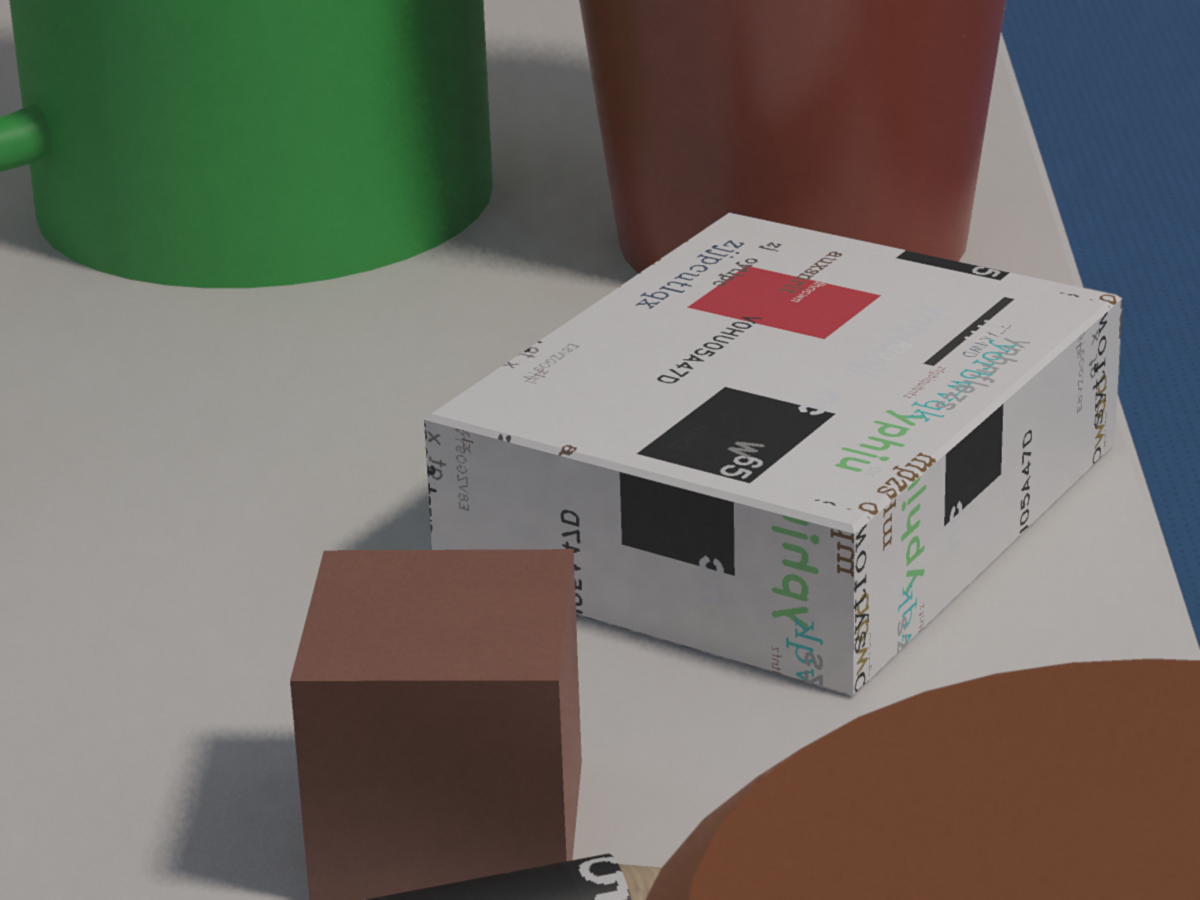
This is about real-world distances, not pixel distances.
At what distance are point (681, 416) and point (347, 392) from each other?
0.297 ft

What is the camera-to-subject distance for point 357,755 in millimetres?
377

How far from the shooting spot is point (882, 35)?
515 mm

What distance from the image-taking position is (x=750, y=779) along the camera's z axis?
0.409 metres

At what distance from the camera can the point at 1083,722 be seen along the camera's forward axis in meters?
0.214

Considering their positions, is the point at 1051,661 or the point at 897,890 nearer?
the point at 897,890

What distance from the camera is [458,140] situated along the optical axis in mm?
570

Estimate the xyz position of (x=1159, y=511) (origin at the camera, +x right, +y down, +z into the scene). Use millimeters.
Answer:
(407, 45, 2246)

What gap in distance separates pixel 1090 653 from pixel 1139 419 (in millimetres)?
1976

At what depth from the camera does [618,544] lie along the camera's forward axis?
0.438 metres

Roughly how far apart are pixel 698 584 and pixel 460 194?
161 mm

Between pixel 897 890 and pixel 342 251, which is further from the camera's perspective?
pixel 342 251

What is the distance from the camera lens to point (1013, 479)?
458mm

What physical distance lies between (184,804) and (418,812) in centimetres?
4.3

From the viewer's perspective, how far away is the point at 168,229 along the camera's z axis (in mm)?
554

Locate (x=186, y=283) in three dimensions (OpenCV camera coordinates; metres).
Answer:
(-0.075, -0.030, 0.558)

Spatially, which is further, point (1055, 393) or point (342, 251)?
point (342, 251)

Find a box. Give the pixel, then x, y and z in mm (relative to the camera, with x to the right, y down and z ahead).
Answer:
[783, 442], at (26, -1, 437)
